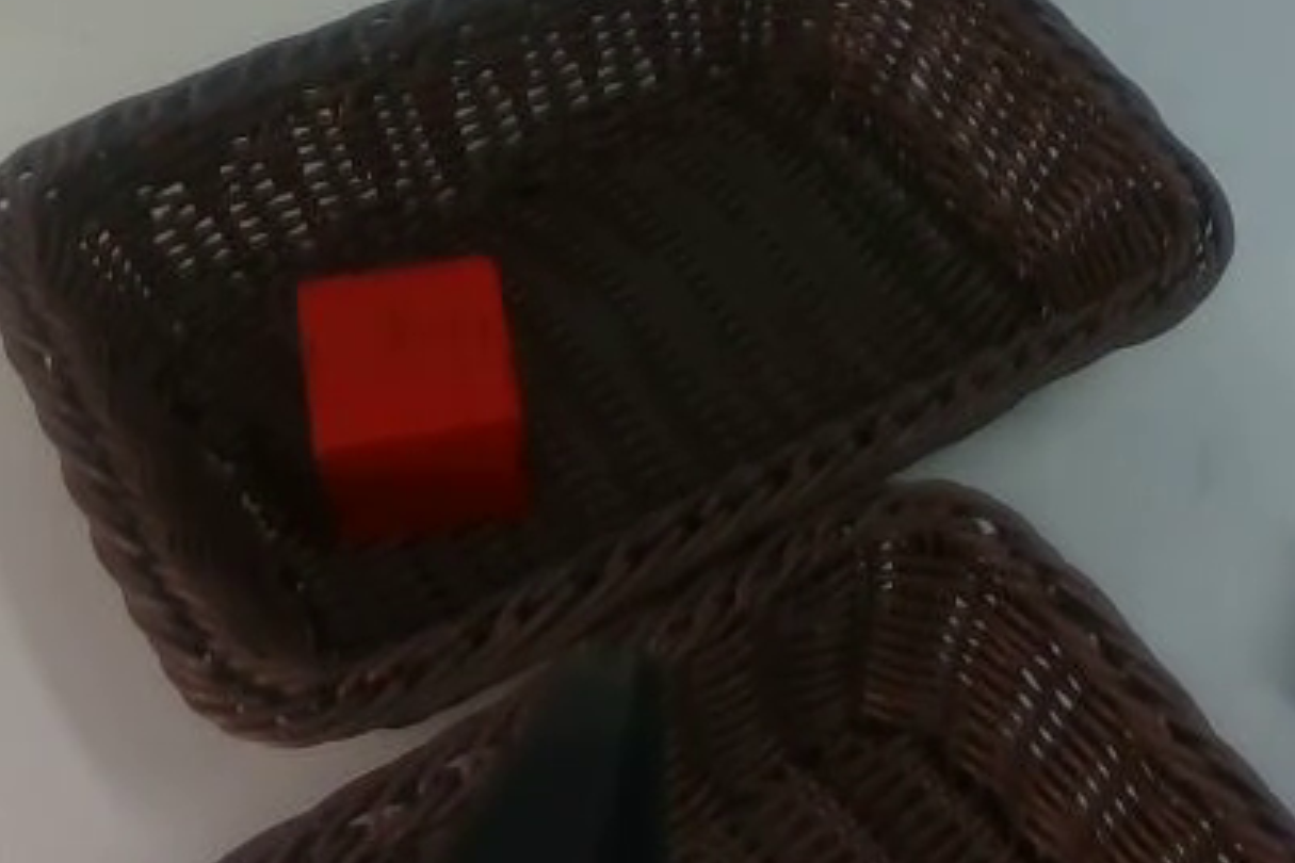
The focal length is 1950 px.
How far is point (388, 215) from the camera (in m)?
0.564
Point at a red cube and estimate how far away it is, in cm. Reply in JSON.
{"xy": [404, 346], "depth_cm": 47.6}
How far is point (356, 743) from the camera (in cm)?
48.2
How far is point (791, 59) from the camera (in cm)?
61.1
